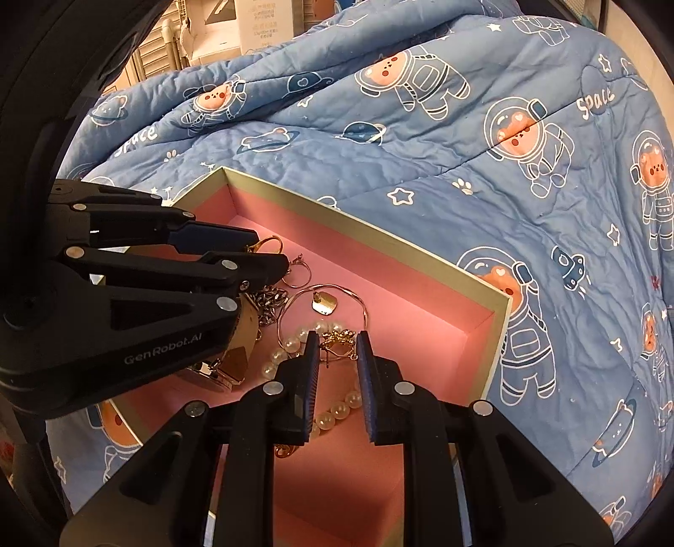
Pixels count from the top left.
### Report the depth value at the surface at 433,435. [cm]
about 6 cm

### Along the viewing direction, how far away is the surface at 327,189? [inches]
about 8 in

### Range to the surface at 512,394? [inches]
about 5 in

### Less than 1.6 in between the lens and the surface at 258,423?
no

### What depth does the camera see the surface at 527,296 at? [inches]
about 6 in

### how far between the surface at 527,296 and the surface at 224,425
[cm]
about 21 cm

